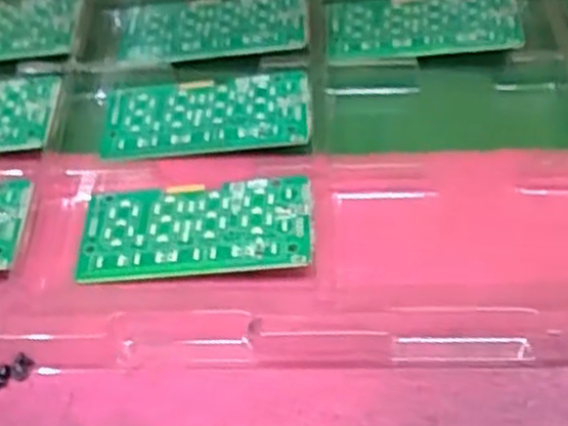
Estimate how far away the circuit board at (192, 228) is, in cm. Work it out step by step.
Endpoints: (80, 239), (312, 219)
Physical size ~ 9.6 cm
Size in the image = sqrt((312 - 80)**2 + (239 - 219)**2) = 233 px
Focal length ~ 780 px
Distance = focal length * physical size / size in the image = 780 * 9.6 / 233 = 32.1 cm
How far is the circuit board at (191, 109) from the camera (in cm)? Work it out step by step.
Endpoints: (103, 125), (310, 106)
Physical size ~ 9.5 cm
Size in the image = sqrt((310 - 103)**2 + (125 - 106)**2) = 208 px
Distance = focal length * physical size / size in the image = 780 * 9.5 / 208 = 35.6 cm
